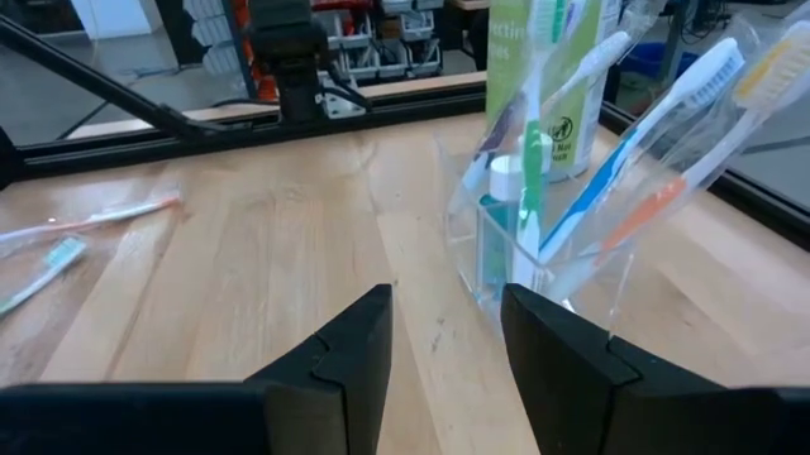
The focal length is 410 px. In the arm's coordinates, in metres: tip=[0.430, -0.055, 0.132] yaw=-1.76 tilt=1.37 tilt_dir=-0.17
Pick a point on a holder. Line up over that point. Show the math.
Holder: pixel (485, 250)
Spot straight below the gripper: below the picture
Offset right in the picture ≈ 0.033 m
Offset up in the picture ≈ 0.130 m
Picture right, in the arm's axes = (cos(yaw), sin(yaw)) = (cos(-1.76), sin(-1.76)) = (-0.188, -0.982)
Picture up, in the arm's axes = (-sin(yaw), cos(yaw)) = (0.982, -0.188)
Move = offset right × picture right + offset up × picture up = 0.033 × (-0.188, -0.982) + 0.130 × (0.982, -0.188) = (0.121, -0.057) m
New position = tip + move = (0.430, -0.055) + (0.121, -0.057) = (0.551, -0.112) m
Distance to move = √(0.121² + (-0.057)²) = 0.134 m
Already lined up (within 0.02 m)? 0.134 ≥ 0.02, so no
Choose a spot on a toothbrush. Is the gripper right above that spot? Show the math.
Toothbrush: pixel (699, 86)
Spot straight below the gripper: below the picture
Offset right in the picture ≈ 0.136 m
Offset up in the picture ≈ 0.125 m
Picture right, in the arm's axes = (cos(yaw), sin(yaw)) = (cos(-1.76), sin(-1.76)) = (-0.188, -0.982)
Picture up, in the arm's axes = (-sin(yaw), cos(yaw)) = (0.982, -0.188)
Move = offset right × picture right + offset up × picture up = 0.136 × (-0.188, -0.982) + 0.125 × (0.982, -0.188) = (0.097, -0.157) m
New position = tip + move = (0.430, -0.055) + (0.097, -0.157) = (0.527, -0.212) m
Distance to move = √(0.097² + (-0.157)²) = 0.185 m
Lined up (within 0.02 m)? 0.185 ≥ 0.02, so no
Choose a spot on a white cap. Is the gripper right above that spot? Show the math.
White cap: pixel (508, 166)
Spot straight below the gripper: below the picture
Offset right in the picture ≈ 0.047 m
Offset up in the picture ≈ 0.142 m
Picture right, in the arm's axes = (cos(yaw), sin(yaw)) = (cos(-1.76), sin(-1.76)) = (-0.188, -0.982)
Picture up, in the arm's axes = (-sin(yaw), cos(yaw)) = (0.982, -0.188)
Move = offset right × picture right + offset up × picture up = 0.047 × (-0.188, -0.982) + 0.142 × (0.982, -0.188) = (0.131, -0.073) m
New position = tip + move = (0.430, -0.055) + (0.131, -0.073) = (0.561, -0.128) m
Distance to move = √(0.131² + (-0.073)²) = 0.150 m
Lined up (within 0.02 m)? 0.150 ≥ 0.02, so no
